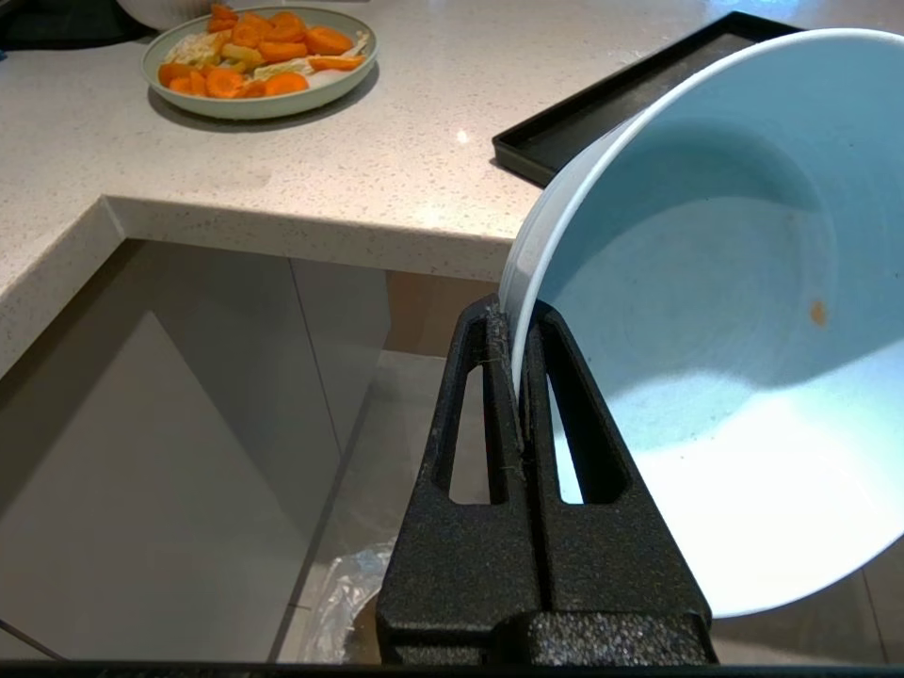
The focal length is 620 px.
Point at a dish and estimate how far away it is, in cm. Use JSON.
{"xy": [261, 62], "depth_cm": 51.6}
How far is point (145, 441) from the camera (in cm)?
53.6
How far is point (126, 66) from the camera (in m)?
0.562
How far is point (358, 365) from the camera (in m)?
1.129
